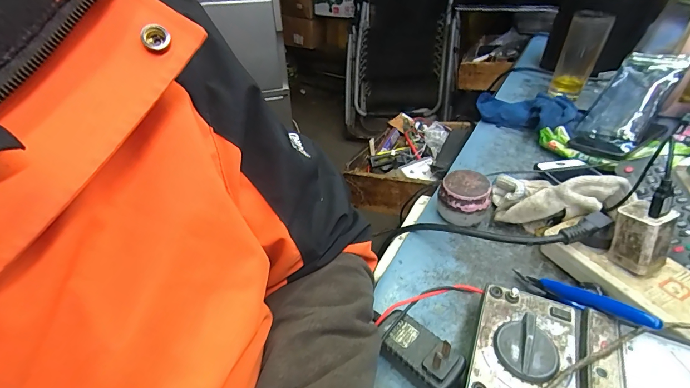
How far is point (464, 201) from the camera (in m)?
0.399
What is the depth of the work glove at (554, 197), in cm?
40.3
